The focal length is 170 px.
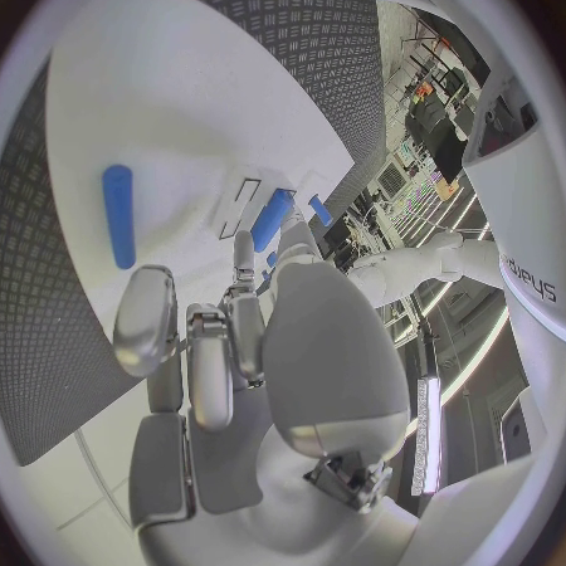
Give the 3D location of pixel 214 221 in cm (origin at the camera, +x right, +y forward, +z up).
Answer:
(-5.9, 13.6, 4.3)

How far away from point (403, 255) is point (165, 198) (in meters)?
0.487

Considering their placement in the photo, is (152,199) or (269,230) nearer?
(152,199)

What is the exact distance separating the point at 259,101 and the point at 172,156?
0.190ft

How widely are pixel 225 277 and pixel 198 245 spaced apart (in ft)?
0.343

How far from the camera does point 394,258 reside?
1.255 feet

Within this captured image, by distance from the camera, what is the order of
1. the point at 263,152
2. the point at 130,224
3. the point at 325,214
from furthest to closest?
the point at 325,214 > the point at 263,152 > the point at 130,224

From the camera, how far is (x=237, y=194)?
115mm

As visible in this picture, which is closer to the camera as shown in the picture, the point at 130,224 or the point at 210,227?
the point at 130,224

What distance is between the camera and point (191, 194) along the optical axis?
9.7 centimetres

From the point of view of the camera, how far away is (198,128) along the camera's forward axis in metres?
0.068

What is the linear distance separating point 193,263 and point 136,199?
0.094m

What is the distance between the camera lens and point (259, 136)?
10.2cm

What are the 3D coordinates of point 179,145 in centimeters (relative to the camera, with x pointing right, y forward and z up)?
(-5.3, 6.7, 5.8)

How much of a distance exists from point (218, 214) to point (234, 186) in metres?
0.027

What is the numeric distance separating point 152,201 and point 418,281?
52.7 cm

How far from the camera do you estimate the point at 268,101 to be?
0.084 m

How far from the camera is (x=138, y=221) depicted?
7.7cm

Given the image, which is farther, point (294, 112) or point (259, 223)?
point (259, 223)

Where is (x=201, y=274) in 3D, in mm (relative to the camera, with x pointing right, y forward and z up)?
(-96, 187, 8)

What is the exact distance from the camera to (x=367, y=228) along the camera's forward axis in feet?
2.410

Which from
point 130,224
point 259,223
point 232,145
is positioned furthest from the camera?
point 259,223

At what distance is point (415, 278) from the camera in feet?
1.214
